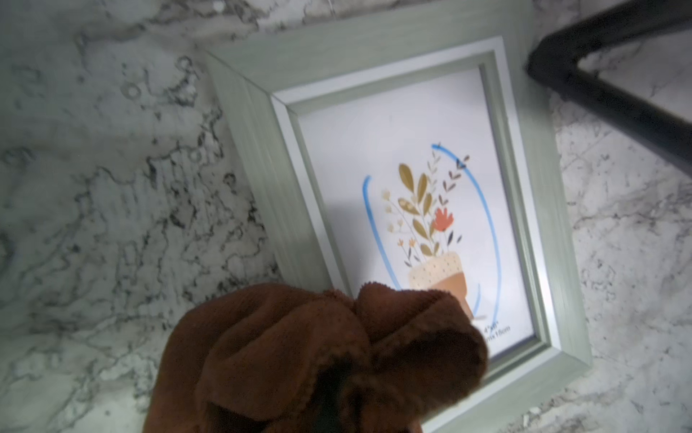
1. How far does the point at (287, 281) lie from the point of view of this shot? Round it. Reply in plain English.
The scene depth at the point at (287, 281) is 11 centimetres.
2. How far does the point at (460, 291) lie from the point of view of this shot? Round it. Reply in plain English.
The scene depth at the point at (460, 291) is 13 centimetres.
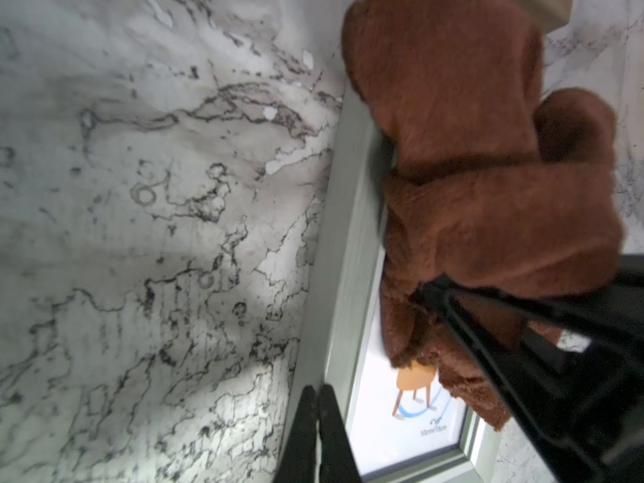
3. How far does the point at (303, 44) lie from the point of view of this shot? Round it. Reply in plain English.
The scene depth at the point at (303, 44) is 9 centimetres.
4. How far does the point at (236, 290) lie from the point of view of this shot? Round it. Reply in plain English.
The scene depth at the point at (236, 290) is 9 centimetres.
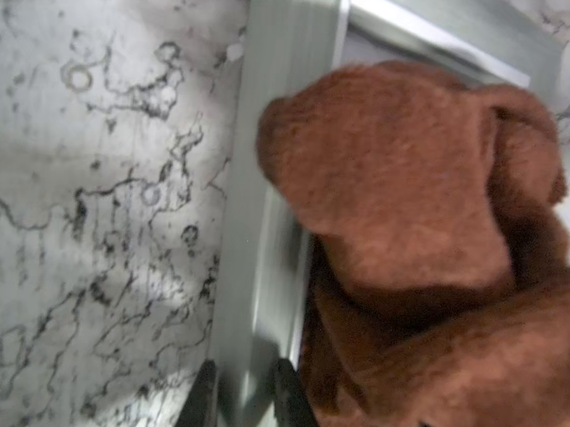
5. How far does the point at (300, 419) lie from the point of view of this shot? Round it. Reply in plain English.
The scene depth at the point at (300, 419) is 7 centimetres.
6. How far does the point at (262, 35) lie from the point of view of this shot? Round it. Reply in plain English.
The scene depth at the point at (262, 35) is 8 centimetres.
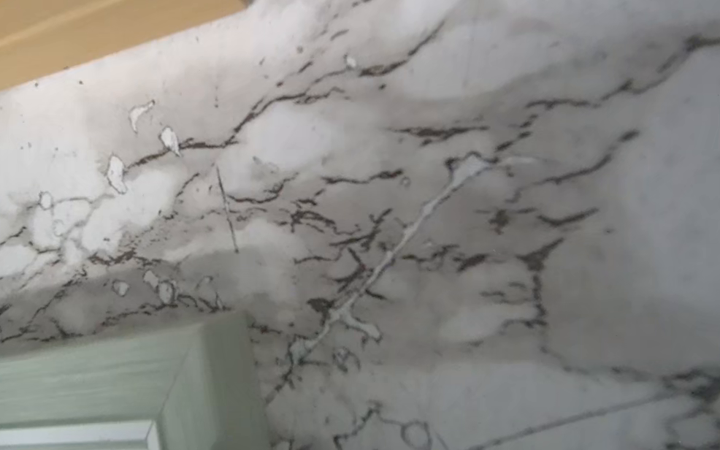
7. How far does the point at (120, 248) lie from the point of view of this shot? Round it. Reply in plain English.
The scene depth at the point at (120, 248) is 11 centimetres.
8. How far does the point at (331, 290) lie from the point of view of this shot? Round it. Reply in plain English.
The scene depth at the point at (331, 290) is 10 centimetres.
